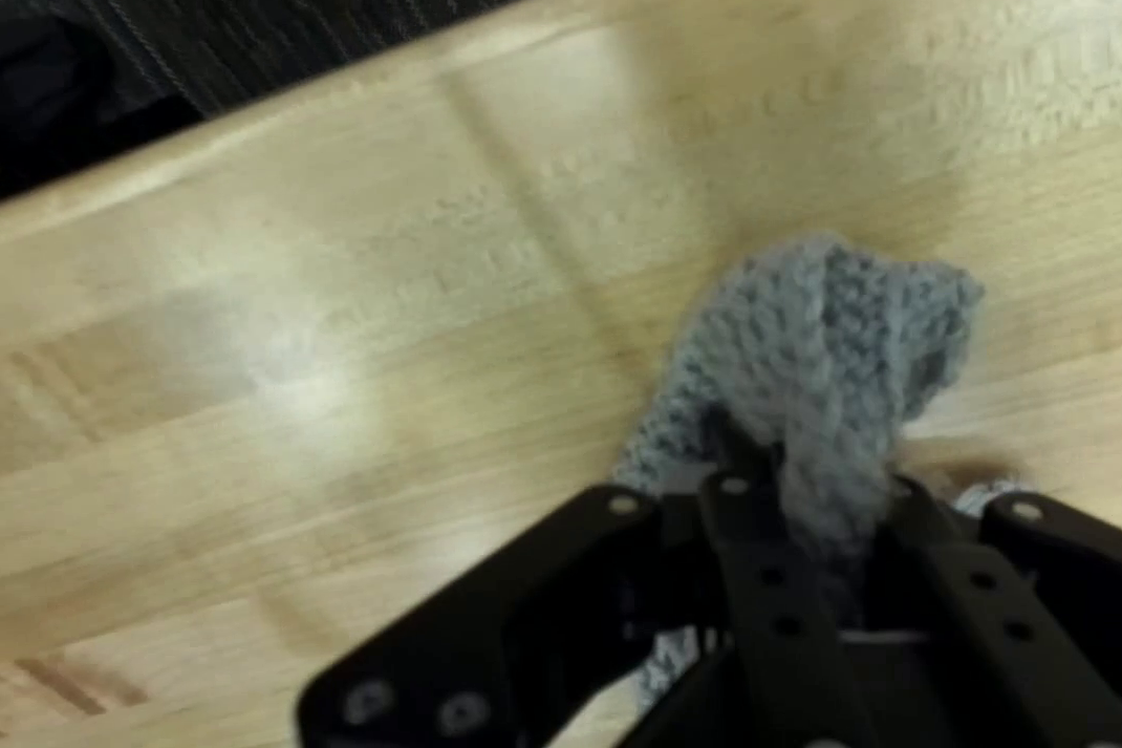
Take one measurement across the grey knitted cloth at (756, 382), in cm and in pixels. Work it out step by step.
Physical size ≈ 4.5 cm
Edge pixels: (675, 347), (895, 441)
Size in the image = √((895 − 675)² + (441 − 347)²) = 239 px
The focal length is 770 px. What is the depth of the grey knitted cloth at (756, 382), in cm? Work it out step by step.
Depth = focal length × physical size ÷ size in the image = 770 × 4.5 ÷ 239 = 14.5 cm
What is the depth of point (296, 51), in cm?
105.4
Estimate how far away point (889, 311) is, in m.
0.133
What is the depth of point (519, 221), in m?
0.149
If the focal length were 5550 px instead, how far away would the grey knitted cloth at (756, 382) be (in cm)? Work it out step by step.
Depth = focal length × physical size ÷ size in the image = 5550 × 4.5 ÷ 239 = 104.5 cm
